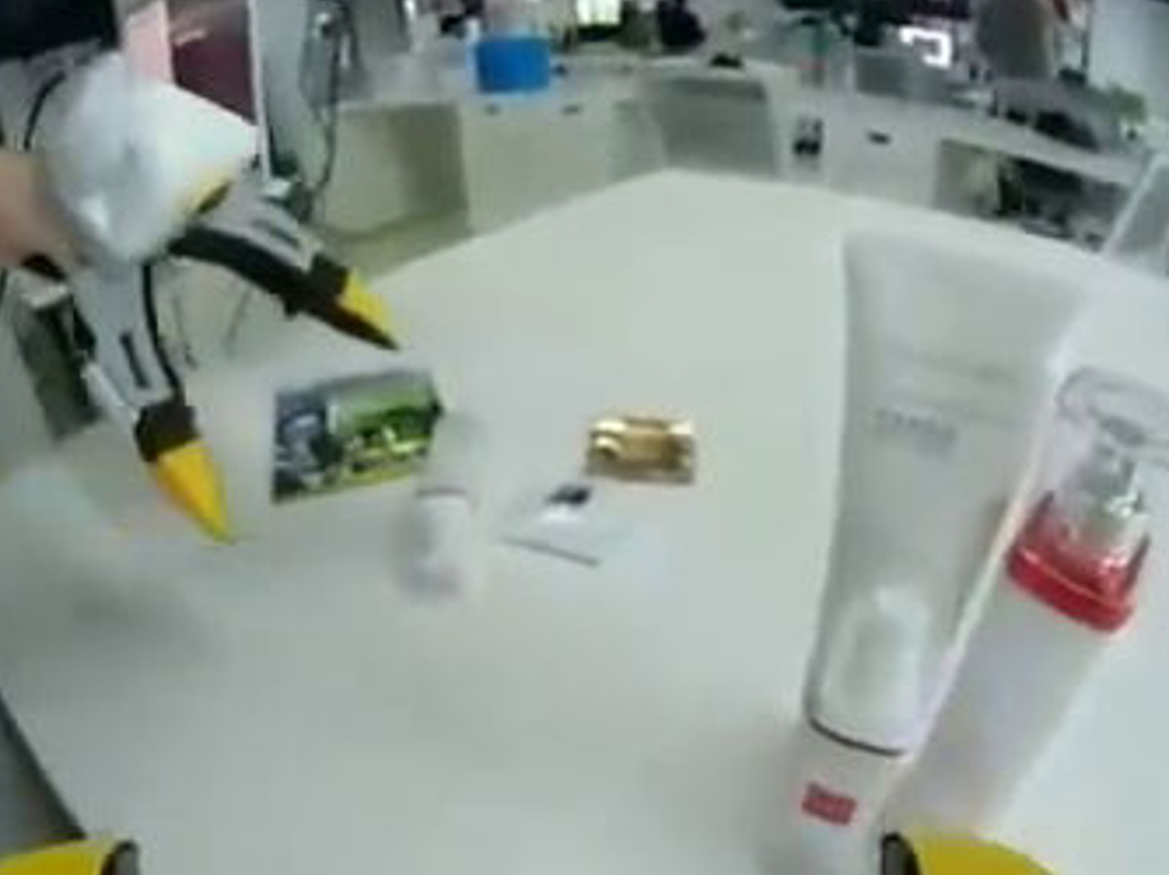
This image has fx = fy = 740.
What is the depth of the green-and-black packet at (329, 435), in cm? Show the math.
Physical size ≈ 12.0 cm
Edge pixels: (269, 448), (441, 413)
Size in pixels = sqrt((441 - 269)^2 + (448 - 413)^2) = 176 px
Distance from the camera = focal length * physical size / size in pixels = 740 * 12.0 / 176 = 50.5 cm
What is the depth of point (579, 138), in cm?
245.2
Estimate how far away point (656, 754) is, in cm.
26.8
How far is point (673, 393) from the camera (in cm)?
49.3
